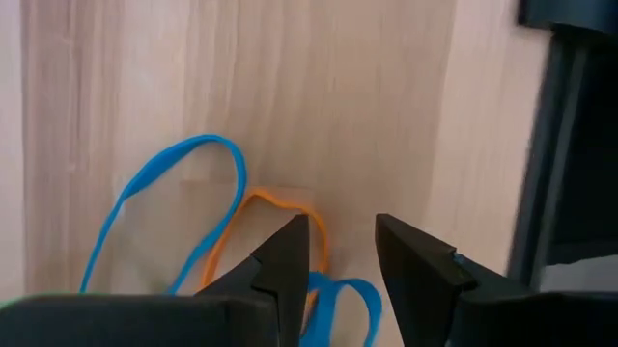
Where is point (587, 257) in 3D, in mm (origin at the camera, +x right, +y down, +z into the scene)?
(129, 38, 145)

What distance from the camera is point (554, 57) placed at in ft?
0.410

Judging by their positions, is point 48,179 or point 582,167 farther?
point 582,167

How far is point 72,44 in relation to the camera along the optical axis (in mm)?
94

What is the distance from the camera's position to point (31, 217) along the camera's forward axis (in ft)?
0.324

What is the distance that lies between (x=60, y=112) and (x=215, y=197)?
2.11 inches

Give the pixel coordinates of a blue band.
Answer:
(175, 194)

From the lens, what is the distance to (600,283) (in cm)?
14.8

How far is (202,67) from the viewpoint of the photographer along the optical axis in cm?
10.2

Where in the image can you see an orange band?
(281, 206)

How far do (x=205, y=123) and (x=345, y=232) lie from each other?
0.064 m

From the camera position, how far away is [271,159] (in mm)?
110

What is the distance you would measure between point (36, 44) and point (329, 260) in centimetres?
11.7

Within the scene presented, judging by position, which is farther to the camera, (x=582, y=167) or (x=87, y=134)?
(x=582, y=167)

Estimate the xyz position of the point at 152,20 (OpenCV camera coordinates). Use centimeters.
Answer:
(-5.0, -4.9, 9.7)

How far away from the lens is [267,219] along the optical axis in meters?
0.113

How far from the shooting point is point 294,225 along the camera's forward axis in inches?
3.63

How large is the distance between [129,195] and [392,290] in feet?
0.291
